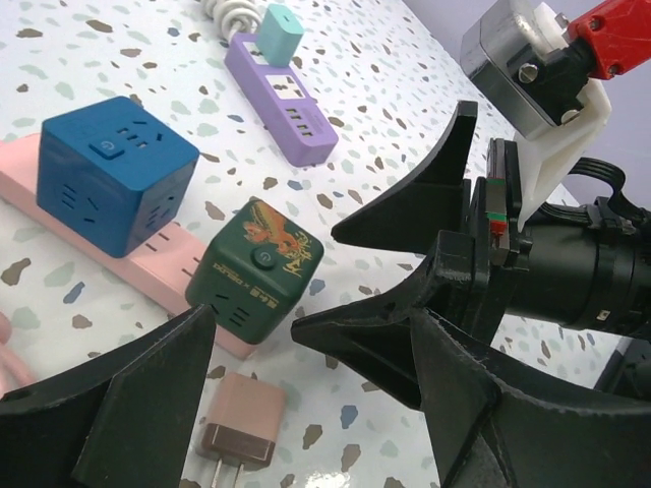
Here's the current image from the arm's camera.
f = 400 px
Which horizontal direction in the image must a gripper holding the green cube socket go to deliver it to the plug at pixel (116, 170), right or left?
left
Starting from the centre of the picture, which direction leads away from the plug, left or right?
right
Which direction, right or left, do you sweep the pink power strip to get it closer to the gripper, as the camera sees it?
right
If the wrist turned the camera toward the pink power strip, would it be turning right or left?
left
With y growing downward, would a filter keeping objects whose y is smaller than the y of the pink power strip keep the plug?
yes
